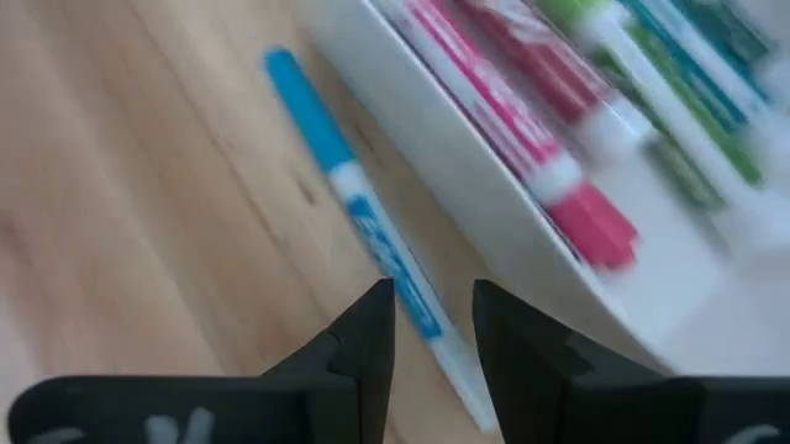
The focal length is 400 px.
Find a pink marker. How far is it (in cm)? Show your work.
Position in the image: (610, 125)
Edges: (537, 89), (575, 51)
Apparent span = √((575 - 537)² + (89 - 51)²) = 54 px
True span ≈ 1.8 cm
Distance from the camera = focal length × true span / apparent span = 400 × 1.8 / 54 = 13.3 cm
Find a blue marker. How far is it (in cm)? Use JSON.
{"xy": [333, 153], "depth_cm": 12.6}
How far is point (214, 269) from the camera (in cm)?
12.2
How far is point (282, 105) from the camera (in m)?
0.134
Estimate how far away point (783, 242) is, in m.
0.126
